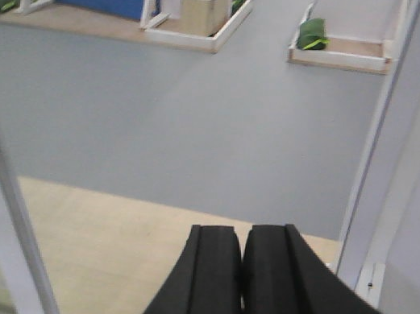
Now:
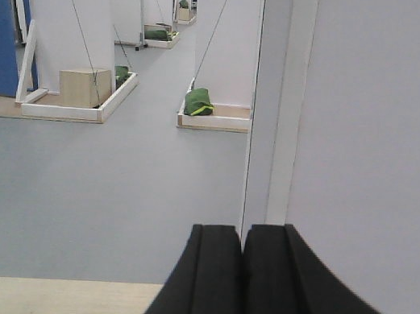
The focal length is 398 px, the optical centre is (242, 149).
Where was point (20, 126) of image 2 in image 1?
[143, 51]
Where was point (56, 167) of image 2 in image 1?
[173, 96]
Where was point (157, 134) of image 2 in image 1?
[267, 68]
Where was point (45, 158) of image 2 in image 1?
[164, 86]
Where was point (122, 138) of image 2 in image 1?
[233, 70]
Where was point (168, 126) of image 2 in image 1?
[279, 59]
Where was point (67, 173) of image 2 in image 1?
[182, 103]
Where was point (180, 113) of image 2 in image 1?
[292, 47]
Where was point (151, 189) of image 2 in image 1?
[258, 128]
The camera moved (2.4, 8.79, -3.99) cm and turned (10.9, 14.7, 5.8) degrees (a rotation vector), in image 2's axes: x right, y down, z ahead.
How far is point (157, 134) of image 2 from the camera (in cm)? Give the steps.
Same point in image 1: (267, 68)
Lens distortion: small
Without the rotation = (267, 68) rotated by (-10.9, -14.7, -5.8) degrees = (160, 147)
Parallax in y = 147 - 134 = 13 px
Pixels from centre = 147 - 149 = -2 px
Depth = (focal length * move down - pixels from centre * move ahead) / parallax = (398 * 8.79 - (-2) * (-3.99)) / 13 = (3498.42 - 7.98) / 13 = 3490.44 / 13 = 268.5 cm
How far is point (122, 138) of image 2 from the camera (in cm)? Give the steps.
Same point in image 1: (233, 70)
Lens distortion: small
Without the rotation = (233, 70) rotated by (-10.9, -14.7, -5.8) degrees = (125, 152)
Parallax in y = 152 - 138 = 14 px
Pixels from centre = 152 - 149 = 3 px
Depth = (focal length * move down - pixels from centre * move ahead) / parallax = (398 * 8.79 - 3 * (-3.99)) / 14 = (3498.42 - (-11.97)) / 14 = 3510.39 / 14 = 250.7 cm
